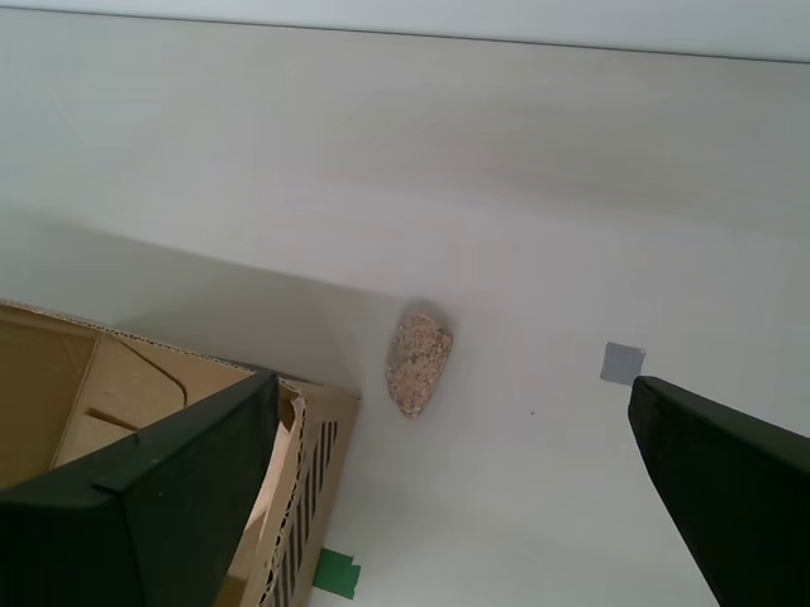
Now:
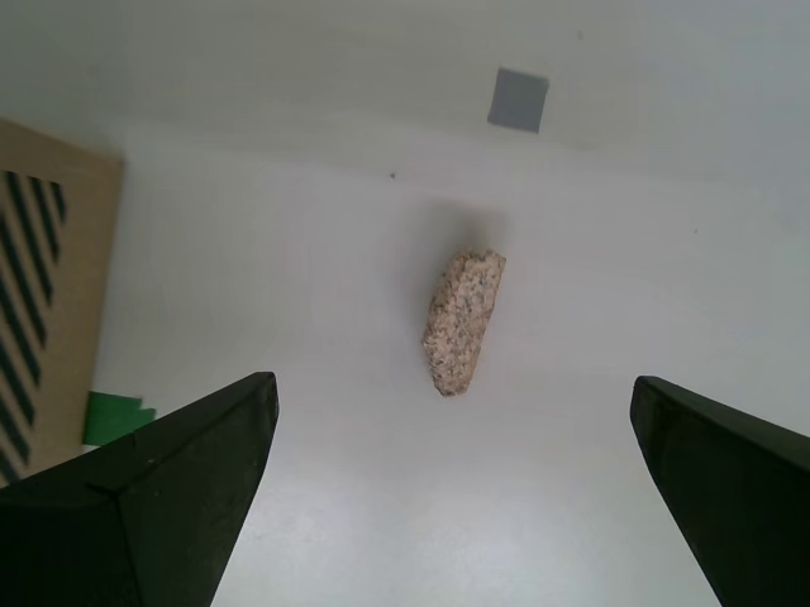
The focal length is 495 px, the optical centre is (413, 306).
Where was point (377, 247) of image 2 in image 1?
[520, 463]
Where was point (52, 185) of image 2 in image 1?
[334, 423]
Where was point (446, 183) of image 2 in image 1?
[570, 420]
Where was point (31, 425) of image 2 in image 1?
[298, 569]
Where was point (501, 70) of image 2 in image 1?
[609, 343]
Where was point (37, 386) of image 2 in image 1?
[305, 543]
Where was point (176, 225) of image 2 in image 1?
[387, 438]
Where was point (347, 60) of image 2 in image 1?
[502, 336]
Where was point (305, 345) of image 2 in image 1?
[465, 531]
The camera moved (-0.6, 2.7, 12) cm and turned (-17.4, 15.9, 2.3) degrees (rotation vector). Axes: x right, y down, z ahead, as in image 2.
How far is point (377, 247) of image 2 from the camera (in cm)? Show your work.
Match in image 1: (520, 463)
Lens distortion: small
With the camera's turn undone = (520, 463) rotated by (17.4, -15.9, -2.3) degrees = (381, 304)
Shift in y = 304 - 247 = 57 px
Pixels from centre = 304 - 306 = -2 px
Depth = (focal length * move down - pixels from centre * move ahead) / shift = (495 * 2.7 - (-2) * 12) / 57 = (1336.5 - (-24)) / 57 = 1360.5 / 57 = 23.9 cm
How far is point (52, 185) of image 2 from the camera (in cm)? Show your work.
Match in image 1: (334, 423)
Lens distortion: small
With the camera's turn undone = (334, 423) rotated by (17.4, -15.9, -2.3) degrees = (188, 279)
Shift in x = 188 - 52 = 136 px
Pixels from centre = 188 - 413 = -225 px
Depth = (focal length * move right - pixels from centre * move ahead) / shift = (495 * (-0.6) - (-225) * 12) / 136 = (-297 - (-2700)) / 136 = 2403 / 136 = 17.7 cm
